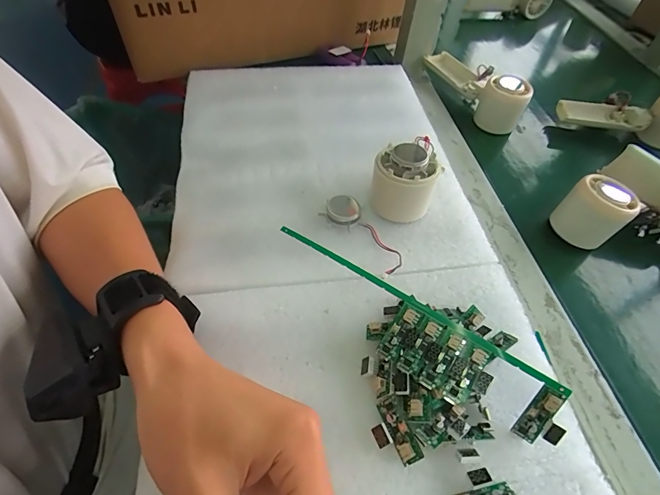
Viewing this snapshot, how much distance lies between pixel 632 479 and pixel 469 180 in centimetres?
29.4

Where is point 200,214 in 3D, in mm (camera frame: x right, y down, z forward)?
(-119, -30, 342)

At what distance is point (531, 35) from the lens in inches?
29.31

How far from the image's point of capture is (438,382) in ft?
0.763

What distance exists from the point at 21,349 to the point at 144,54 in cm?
38.5

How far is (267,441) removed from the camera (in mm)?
167

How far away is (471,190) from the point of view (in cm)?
42.0

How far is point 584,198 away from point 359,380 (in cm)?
28.2

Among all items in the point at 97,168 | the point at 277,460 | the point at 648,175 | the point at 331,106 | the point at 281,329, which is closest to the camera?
the point at 277,460

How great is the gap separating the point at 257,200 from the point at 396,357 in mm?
193

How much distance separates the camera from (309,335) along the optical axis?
0.270m

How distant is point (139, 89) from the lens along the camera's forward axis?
1.088 m

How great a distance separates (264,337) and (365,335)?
0.072 metres

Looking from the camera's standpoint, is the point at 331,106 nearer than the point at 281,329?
No

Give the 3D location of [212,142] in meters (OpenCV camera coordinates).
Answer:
(-0.126, -0.113, 0.403)

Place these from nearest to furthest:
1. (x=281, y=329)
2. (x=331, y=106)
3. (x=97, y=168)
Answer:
1. (x=281, y=329)
2. (x=97, y=168)
3. (x=331, y=106)

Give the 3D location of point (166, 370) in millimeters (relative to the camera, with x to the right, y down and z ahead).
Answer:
(-83, 62, 190)

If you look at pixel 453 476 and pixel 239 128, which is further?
pixel 239 128

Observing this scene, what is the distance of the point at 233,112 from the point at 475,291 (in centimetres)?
32.5

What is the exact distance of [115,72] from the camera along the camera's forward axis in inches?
41.99

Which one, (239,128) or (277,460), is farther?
(239,128)

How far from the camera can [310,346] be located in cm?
26.4

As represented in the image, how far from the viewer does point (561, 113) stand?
1.729 feet
